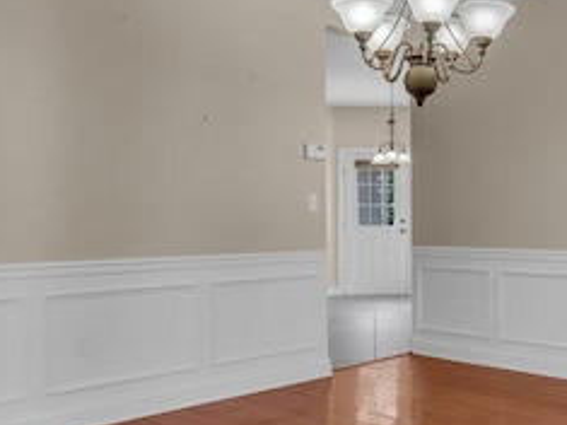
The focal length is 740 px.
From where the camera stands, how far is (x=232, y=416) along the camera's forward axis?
4.40 meters

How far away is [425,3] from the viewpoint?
8.52 feet

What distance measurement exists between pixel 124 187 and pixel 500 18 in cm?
251

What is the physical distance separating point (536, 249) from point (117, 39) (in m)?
3.16

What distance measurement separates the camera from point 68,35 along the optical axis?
433cm

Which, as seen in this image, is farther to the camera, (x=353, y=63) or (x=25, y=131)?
(x=353, y=63)

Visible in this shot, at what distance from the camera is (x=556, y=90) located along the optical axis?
203 inches

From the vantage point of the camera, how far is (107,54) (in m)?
4.45

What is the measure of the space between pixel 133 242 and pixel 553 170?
2.91 meters

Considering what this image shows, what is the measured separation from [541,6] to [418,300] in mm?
2529

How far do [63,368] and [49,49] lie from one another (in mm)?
1705

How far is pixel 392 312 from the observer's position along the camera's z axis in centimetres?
857

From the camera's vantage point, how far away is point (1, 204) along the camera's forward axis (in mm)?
4082

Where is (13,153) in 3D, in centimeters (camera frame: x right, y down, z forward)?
(-135, -30, 413)

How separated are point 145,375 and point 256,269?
99cm

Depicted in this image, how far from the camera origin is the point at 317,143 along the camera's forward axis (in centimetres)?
543

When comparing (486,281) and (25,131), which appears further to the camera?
(486,281)

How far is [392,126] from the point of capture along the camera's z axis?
34.2 feet

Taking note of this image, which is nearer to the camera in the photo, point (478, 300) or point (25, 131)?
point (25, 131)

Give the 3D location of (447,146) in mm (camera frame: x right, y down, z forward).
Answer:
(1356, -544, 5955)

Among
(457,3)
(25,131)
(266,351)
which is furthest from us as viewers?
(266,351)

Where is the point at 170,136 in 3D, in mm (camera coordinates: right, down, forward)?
(-655, -462, 4715)

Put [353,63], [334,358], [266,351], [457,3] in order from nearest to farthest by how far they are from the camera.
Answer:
1. [457,3]
2. [266,351]
3. [334,358]
4. [353,63]
